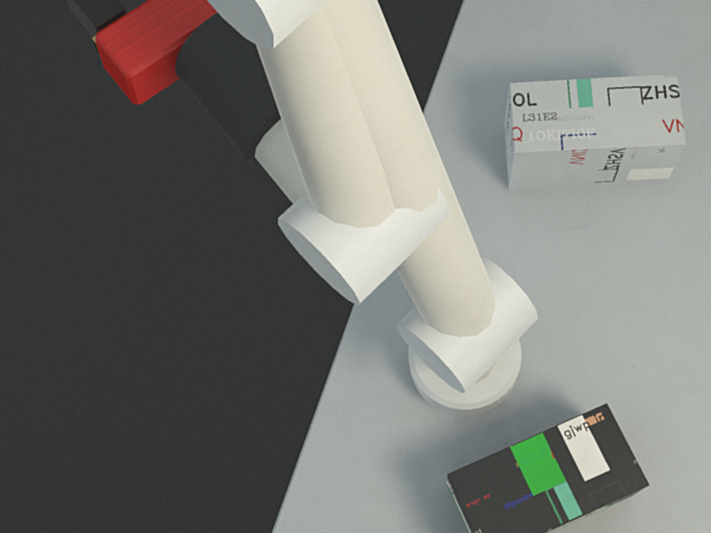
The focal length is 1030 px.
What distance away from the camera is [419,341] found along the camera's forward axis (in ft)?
2.315

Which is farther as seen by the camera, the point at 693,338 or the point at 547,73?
the point at 547,73

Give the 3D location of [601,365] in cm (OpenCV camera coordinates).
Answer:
(20.1, 8.1, 83.8)

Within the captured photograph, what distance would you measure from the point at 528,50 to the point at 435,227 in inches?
15.82

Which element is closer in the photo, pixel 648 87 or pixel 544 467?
pixel 544 467

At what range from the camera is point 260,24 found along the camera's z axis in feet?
1.403

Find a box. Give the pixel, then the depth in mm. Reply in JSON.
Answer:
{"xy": [593, 131], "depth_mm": 816}

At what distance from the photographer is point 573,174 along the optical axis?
86.1 cm

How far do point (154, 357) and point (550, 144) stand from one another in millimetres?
1007

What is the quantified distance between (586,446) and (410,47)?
3.885ft

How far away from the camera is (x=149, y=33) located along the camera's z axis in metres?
0.596

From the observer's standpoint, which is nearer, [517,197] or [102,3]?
[102,3]

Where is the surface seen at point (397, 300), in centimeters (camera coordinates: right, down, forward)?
(3.6, 2.9, 87.1)

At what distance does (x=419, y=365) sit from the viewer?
81.6 cm

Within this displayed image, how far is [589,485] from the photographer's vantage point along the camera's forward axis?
732 millimetres

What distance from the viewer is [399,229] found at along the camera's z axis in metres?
0.571

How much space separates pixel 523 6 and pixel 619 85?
0.541 ft

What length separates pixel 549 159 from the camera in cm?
83.1
